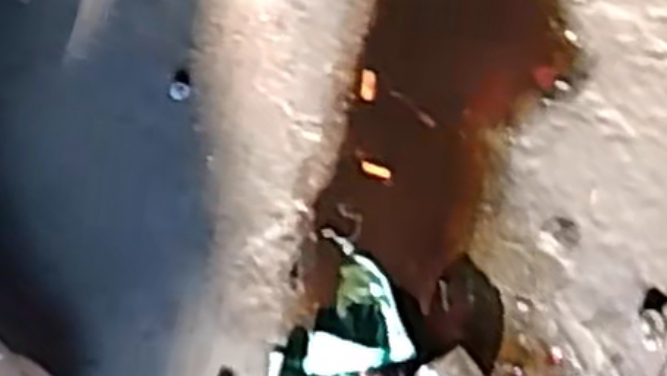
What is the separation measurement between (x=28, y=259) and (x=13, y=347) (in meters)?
0.10

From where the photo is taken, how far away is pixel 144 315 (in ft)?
3.79

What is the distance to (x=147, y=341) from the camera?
1.14m

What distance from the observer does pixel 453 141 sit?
1.22 metres

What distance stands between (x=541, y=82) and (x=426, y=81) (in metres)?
0.13

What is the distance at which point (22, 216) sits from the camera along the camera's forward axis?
1198 millimetres

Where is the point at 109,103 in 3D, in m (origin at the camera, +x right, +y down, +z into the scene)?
(-0.253, -0.095, 1.242)

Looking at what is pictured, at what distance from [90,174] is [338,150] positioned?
0.28 m

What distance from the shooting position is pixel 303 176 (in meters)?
1.22

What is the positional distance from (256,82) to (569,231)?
0.39 meters

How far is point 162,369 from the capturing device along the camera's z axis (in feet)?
3.68

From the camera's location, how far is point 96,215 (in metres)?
1.20

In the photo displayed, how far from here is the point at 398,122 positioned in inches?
48.59

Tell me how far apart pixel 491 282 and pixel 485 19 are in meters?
0.31

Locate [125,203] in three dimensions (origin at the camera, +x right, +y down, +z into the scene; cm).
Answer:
(-22.9, 1.7, 120.9)

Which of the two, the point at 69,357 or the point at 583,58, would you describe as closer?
the point at 69,357

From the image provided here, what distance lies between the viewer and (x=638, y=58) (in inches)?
48.91

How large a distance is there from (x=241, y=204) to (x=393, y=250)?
186mm

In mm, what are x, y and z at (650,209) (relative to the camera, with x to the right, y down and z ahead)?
(352, 24, 1206)

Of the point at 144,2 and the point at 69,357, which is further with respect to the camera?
the point at 144,2
